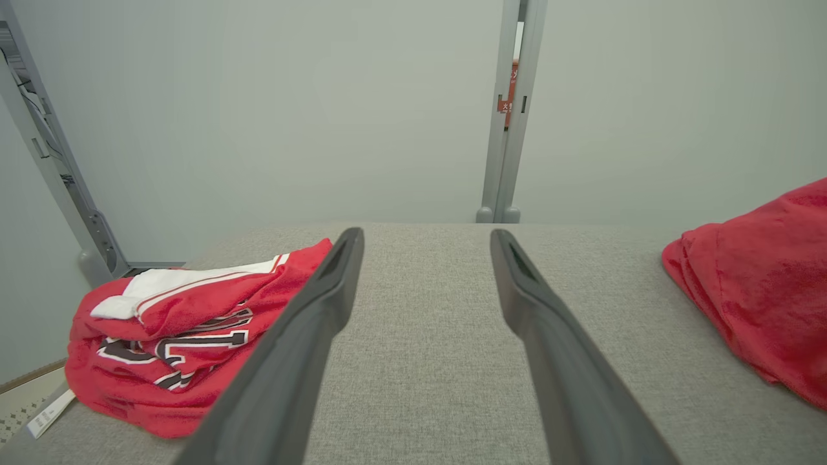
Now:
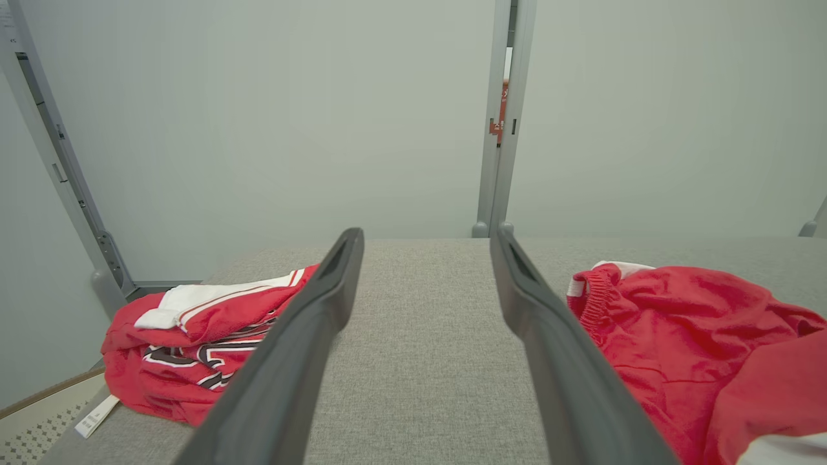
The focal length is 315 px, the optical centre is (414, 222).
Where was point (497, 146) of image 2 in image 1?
[505, 129]
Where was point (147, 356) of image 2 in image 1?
[101, 350]
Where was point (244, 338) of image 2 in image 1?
[209, 332]
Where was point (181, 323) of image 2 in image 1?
[138, 313]
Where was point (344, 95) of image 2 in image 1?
[341, 68]
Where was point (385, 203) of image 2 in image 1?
[385, 185]
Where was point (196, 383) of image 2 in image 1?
[153, 383]
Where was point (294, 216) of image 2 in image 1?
[290, 197]
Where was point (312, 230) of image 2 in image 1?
[308, 212]
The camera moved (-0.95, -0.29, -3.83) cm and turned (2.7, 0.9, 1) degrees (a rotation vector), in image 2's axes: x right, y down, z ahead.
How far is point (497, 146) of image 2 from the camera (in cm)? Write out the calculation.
Match in image 1: (505, 129)
Lens distortion: small
With the camera's turn undone = (505, 129) rotated by (-2.7, -0.9, -1) degrees = (497, 144)
Shift in y = 144 - 146 = -2 px, too small to triangulate
Depth ≈ 73.5 cm
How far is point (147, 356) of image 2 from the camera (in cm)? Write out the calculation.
Match in image 1: (101, 350)
Lens distortion: too large to triangulate
Depth ≈ 23.3 cm
